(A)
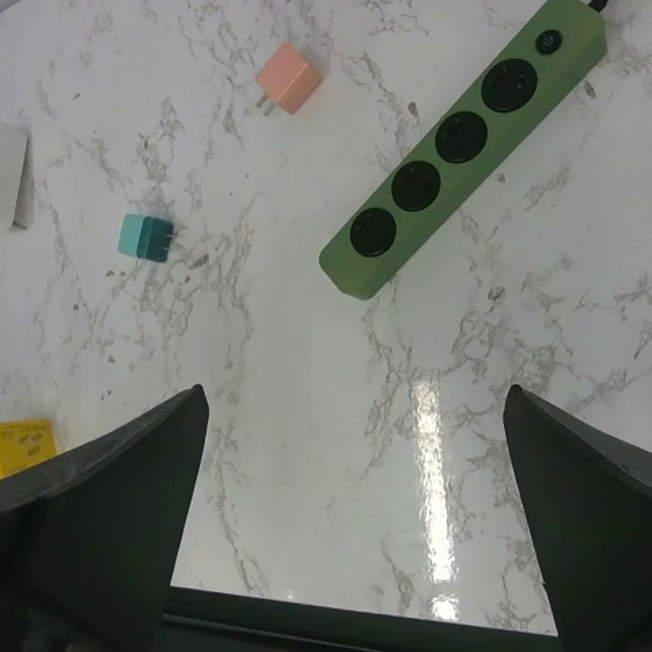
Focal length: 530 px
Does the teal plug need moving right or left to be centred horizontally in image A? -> right
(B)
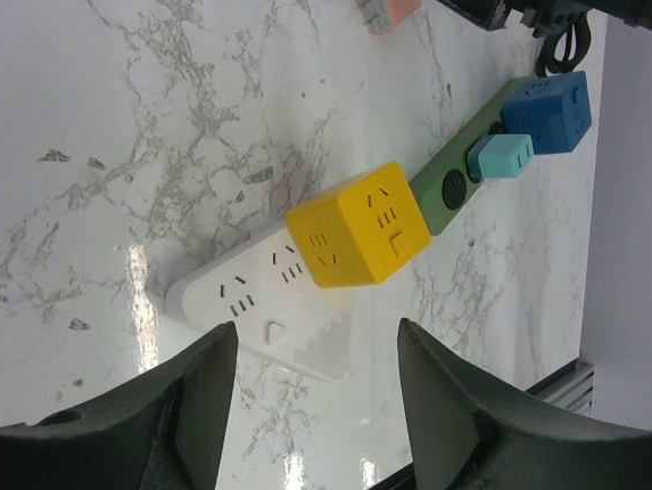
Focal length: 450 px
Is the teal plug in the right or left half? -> right
